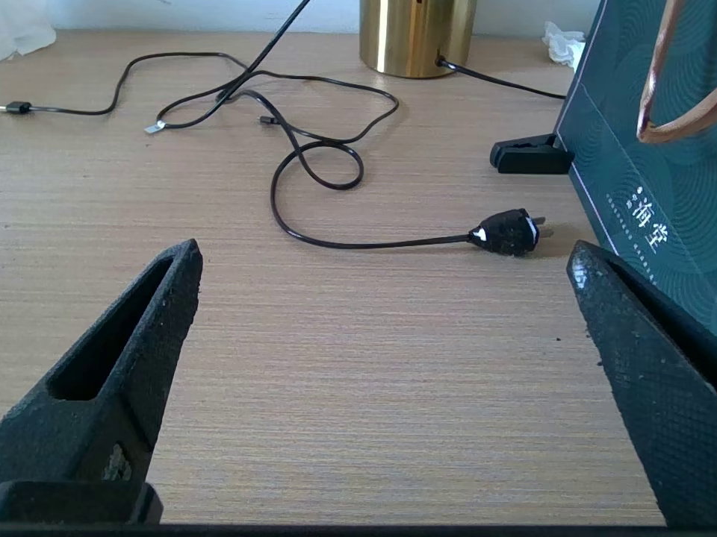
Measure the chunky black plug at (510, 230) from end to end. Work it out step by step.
Actual span ≈ 4.0 cm
Edge pixels: (480, 225), (540, 236)
Apparent span = √((540 − 480)² + (236 − 225)²) = 61 px
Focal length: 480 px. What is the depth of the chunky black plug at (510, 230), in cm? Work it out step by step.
Depth = focal length × actual span / apparent span = 480 × 4.0 / 61 = 31.5 cm
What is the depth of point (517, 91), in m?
0.472
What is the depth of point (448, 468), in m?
0.228
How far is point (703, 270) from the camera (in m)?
0.235
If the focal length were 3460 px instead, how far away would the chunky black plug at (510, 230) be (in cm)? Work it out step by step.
Depth = focal length × actual span / apparent span = 3460 × 4.0 / 61 = 226.9 cm
